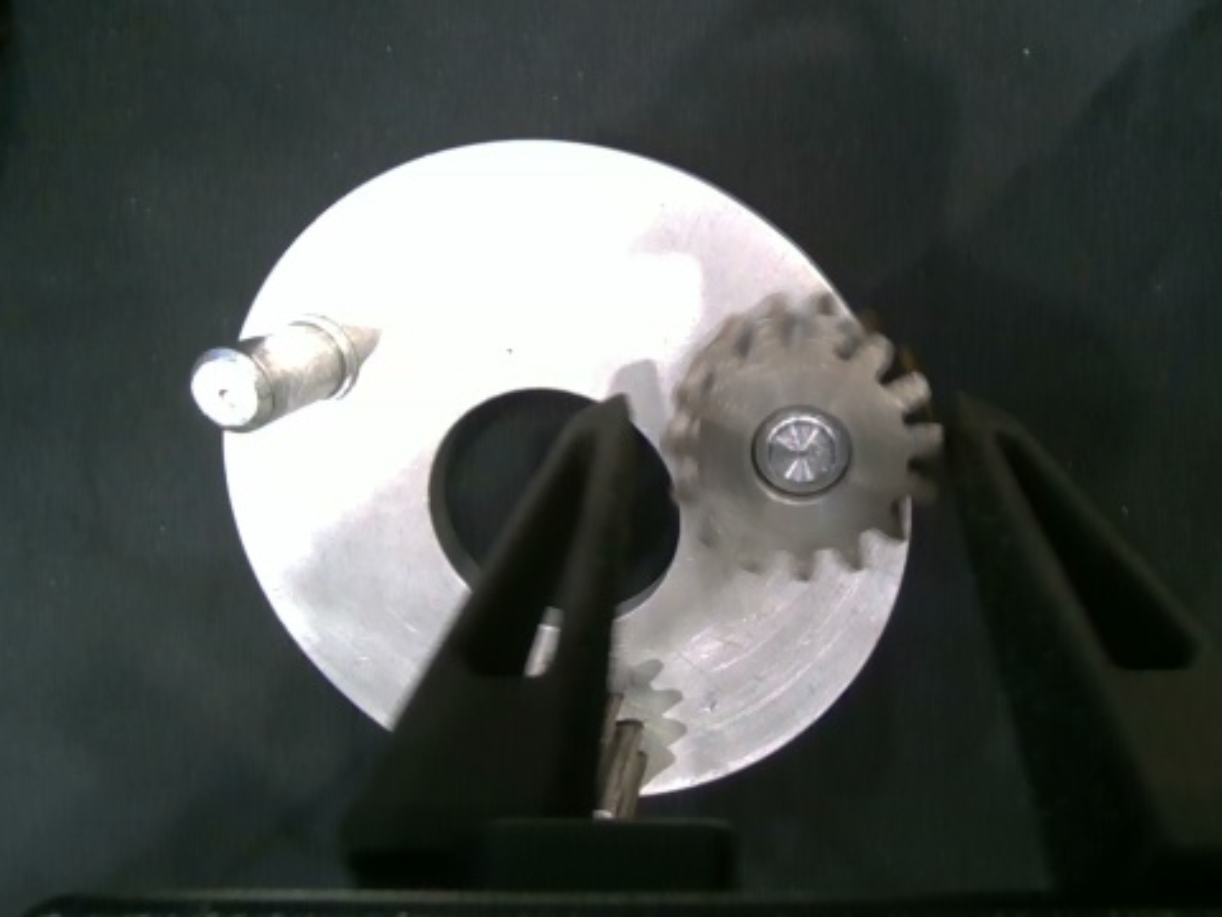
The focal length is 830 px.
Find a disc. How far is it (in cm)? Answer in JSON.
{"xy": [543, 266], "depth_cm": 14.5}
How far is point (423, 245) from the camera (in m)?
0.15
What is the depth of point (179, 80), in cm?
15.1
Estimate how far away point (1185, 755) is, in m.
0.07
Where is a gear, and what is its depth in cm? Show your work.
Location: (798, 444)
Edges: (693, 364), (907, 525)
Span in pixels = √((907 − 693)² + (525 − 364)²) = 268 px
Actual span ≈ 3.8 cm
Distance from the camera = focal length × actual span ÷ span in pixels = 830 × 3.8 ÷ 268 = 11.8 cm
